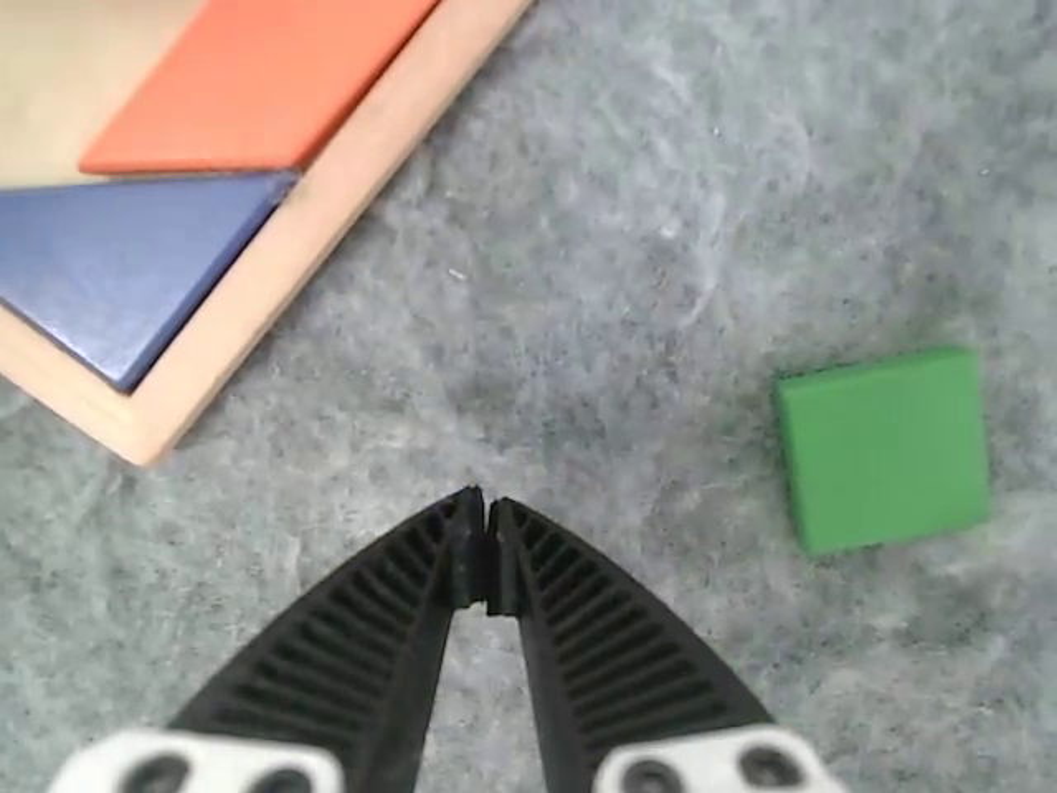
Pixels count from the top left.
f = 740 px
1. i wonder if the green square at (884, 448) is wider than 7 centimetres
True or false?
false
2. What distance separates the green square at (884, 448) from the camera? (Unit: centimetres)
14.4
